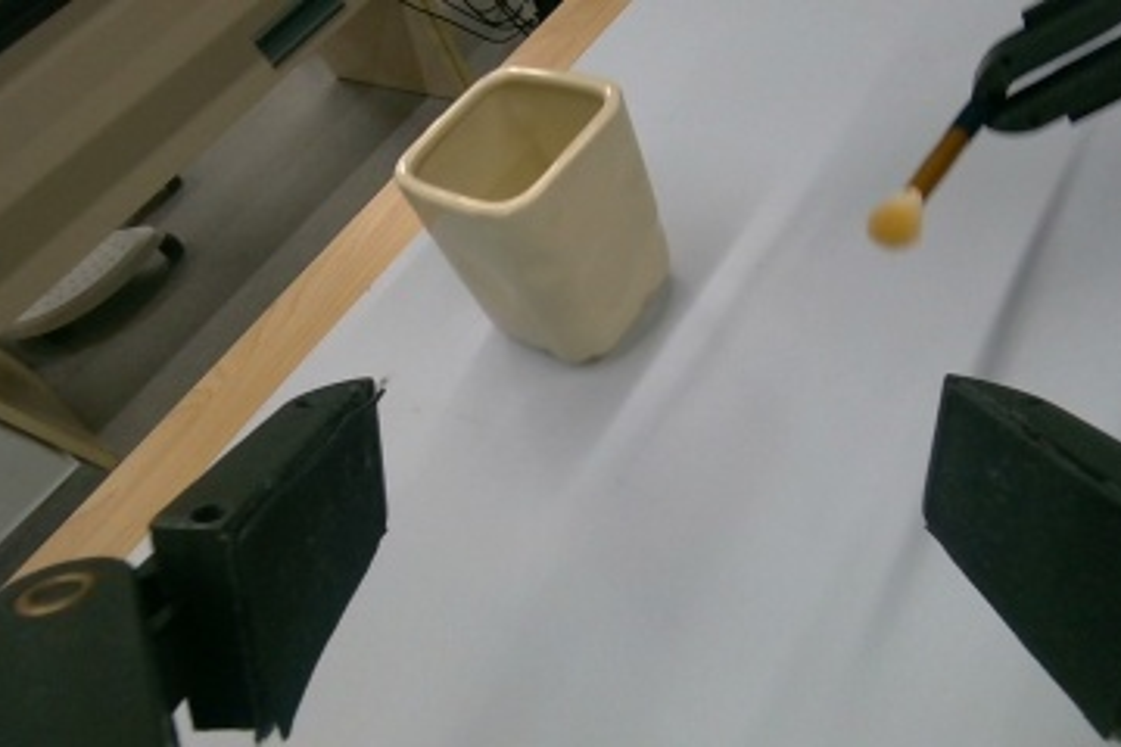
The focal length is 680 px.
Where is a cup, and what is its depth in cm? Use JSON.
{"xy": [534, 210], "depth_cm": 24.9}
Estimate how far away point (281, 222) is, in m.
1.615
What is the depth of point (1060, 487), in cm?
7.2
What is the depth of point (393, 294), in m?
0.409
